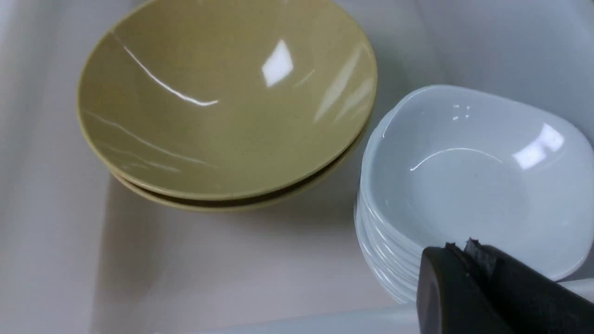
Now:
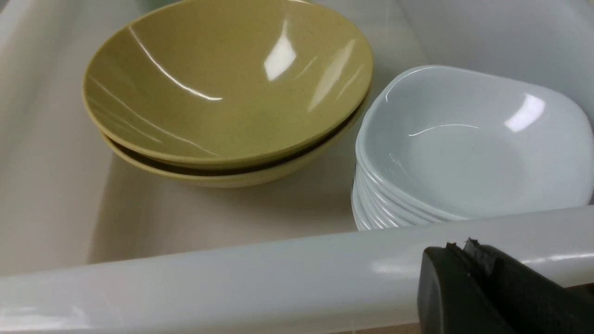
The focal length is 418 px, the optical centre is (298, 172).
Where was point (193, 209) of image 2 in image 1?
[197, 226]
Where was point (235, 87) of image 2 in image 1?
[233, 93]
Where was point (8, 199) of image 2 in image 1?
[11, 240]
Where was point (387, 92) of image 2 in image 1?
[391, 118]
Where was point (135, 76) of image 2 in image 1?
[130, 89]
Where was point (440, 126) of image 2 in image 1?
[446, 152]
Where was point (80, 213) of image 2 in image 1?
[84, 235]
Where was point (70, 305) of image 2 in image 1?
out of view
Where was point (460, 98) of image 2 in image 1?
[467, 122]
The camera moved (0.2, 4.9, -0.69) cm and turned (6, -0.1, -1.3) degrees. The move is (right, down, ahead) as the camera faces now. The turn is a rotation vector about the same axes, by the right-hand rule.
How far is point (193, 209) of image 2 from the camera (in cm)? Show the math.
Same point in image 1: (197, 226)
Lens distortion: small
Corrected for the turn = (197, 226) rotated by (-6, 0.1, 1.3) degrees = (194, 269)
Disparity in y = 269 - 209 = 60 px
Pixels from centre = 269 - 172 = 97 px
Depth = (focal length * move down - pixels from centre * move ahead) / disparity = (418 * 4.9 - 97 * (-0.69)) / 60 = (2048.2 - (-66.93)) / 60 = 2115.13 / 60 = 35.3 cm
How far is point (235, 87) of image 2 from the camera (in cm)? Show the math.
Same point in image 1: (233, 93)
Lens distortion: small
Corrected for the turn = (233, 93) rotated by (-6, 0.1, 1.3) degrees = (236, 136)
Disparity in y = 136 - 87 = 49 px
Pixels from centre = 136 - 172 = -36 px
Depth = (focal length * move down - pixels from centre * move ahead) / disparity = (418 * 4.9 - (-36) * (-0.69)) / 49 = (2048.2 - 24.84) / 49 = 2023.36 / 49 = 41.3 cm
